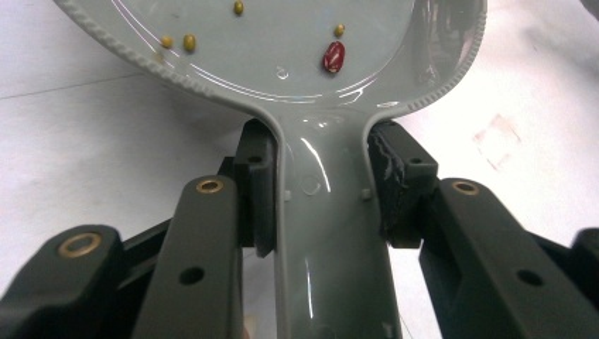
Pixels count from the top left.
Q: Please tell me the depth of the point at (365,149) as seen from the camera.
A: ~85 millimetres
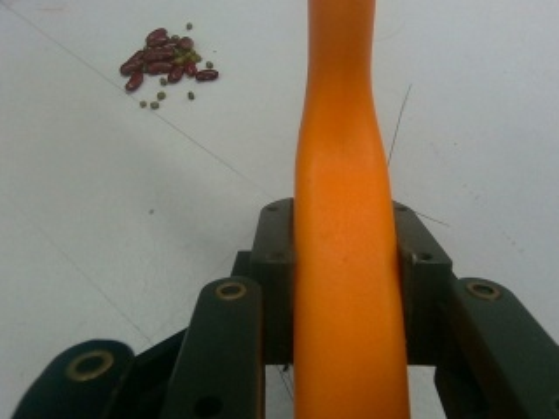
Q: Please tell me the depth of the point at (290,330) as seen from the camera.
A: ~78 millimetres
